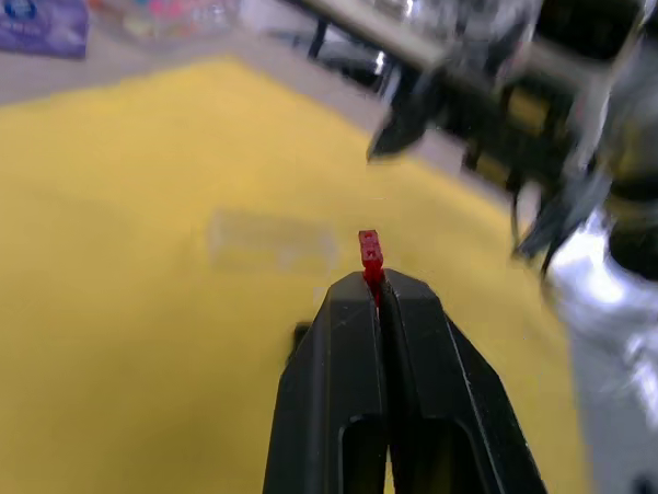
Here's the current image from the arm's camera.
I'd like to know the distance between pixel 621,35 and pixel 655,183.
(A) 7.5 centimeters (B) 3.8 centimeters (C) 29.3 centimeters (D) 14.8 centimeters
D
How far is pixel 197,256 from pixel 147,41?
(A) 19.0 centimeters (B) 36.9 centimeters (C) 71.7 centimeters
B
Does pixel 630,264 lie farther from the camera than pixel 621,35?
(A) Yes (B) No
A
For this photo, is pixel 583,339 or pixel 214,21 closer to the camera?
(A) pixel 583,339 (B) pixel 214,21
A
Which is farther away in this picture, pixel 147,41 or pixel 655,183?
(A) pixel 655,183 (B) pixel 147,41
B
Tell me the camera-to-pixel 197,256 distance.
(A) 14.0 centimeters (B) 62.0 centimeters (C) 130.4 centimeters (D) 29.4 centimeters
D
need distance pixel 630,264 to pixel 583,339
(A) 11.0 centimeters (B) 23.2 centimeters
A
